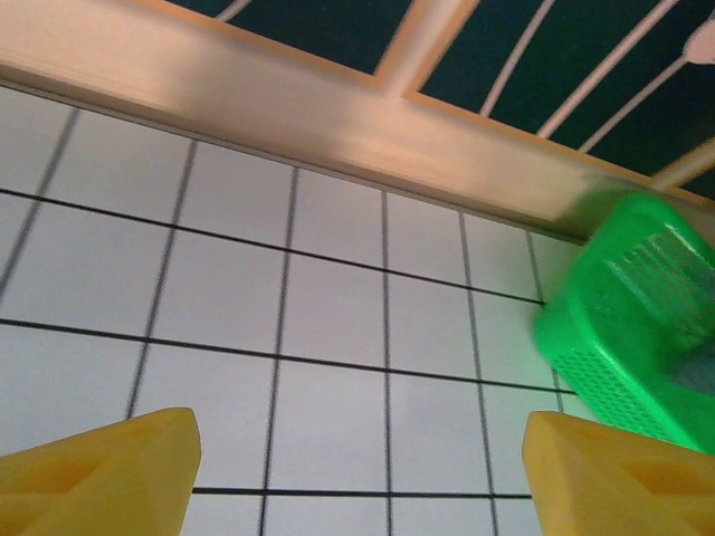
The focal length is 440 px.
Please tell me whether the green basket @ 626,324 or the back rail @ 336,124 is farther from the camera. I think the green basket.
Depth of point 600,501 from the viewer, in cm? 6.7 centimeters.
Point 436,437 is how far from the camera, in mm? Close to 386 millimeters.
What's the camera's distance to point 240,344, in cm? It's about 35.5 centimeters away.
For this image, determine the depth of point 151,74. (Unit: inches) That's 14.8 inches.
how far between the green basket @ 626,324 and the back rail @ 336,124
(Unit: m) Approximately 0.423 meters.
